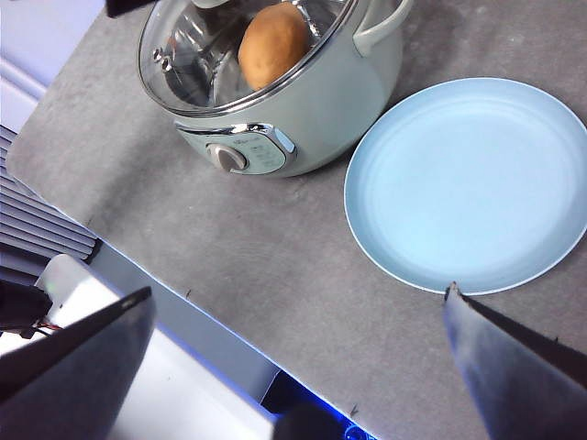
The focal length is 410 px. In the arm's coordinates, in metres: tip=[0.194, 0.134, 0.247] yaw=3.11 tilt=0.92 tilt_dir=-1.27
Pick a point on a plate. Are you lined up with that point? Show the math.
Plate: at (465, 183)
Going straight down, the gripper lands at: (415, 380)
Offset right in the picture ≈ 0.065 m
Offset up in the picture ≈ 0.159 m
Picture right, in the arm's axes = (cos(yaw), sin(yaw)) = (cos(3.11), sin(3.11)) = (-1.000, 0.032)
Picture up, in the arm's axes = (-sin(yaw), cos(yaw)) = (-0.032, -1.000)
Move = offset right × picture right + offset up × picture up = 0.065 × (-1.000, 0.032) + 0.159 × (-0.032, -1.000) = (-0.070, -0.157) m
Target = tip + move = (0.194, 0.134) + (-0.070, -0.157) = (0.124, -0.023) m
Length of the move = √((-0.070)² + (-0.157)²) = 0.172 m
Lined up (within 0.02 m)? 0.172 ≥ 0.02, so no
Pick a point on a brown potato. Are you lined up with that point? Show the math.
Brown potato: at (273, 45)
Going straight down, the gripper lands at: (415, 380)
Offset right in the picture ≈ -0.082 m
Offset up in the picture ≈ 0.293 m
Picture right, in the arm's axes = (cos(yaw), sin(yaw)) = (cos(3.11), sin(3.11)) = (-1.000, 0.032)
Picture up, in the arm's axes = (-sin(yaw), cos(yaw)) = (-0.032, -1.000)
Move = offset right × picture right + offset up × picture up = -0.082 × (-1.000, 0.032) + 0.293 × (-0.032, -1.000) = (0.073, -0.296) m
Target = tip + move = (0.194, 0.134) + (0.073, -0.296) = (0.267, -0.162) m
Length of the move = √(0.073² + (-0.296)²) = 0.305 m
Lined up (within 0.02 m)? 0.305 ≥ 0.02, so no
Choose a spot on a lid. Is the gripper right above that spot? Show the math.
Lid: at (190, 72)
Going straight down, the gripper lands at: (415, 380)
Offset right in the picture ≈ -0.188 m
Offset up in the picture ≈ 0.308 m
Picture right, in the arm's axes = (cos(yaw), sin(yaw)) = (cos(3.11), sin(3.11)) = (-1.000, 0.032)
Picture up, in the arm's axes = (-sin(yaw), cos(yaw)) = (-0.032, -1.000)
Move = offset right × picture right + offset up × picture up = -0.188 × (-1.000, 0.032) + 0.308 × (-0.032, -1.000) = (0.178, -0.314) m
Target = tip + move = (0.194, 0.134) + (0.178, -0.314) = (0.372, -0.180) m
Length of the move = √(0.178² + (-0.314)²) = 0.361 m
Lined up (within 0.02 m)? 0.361 ≥ 0.02, so no
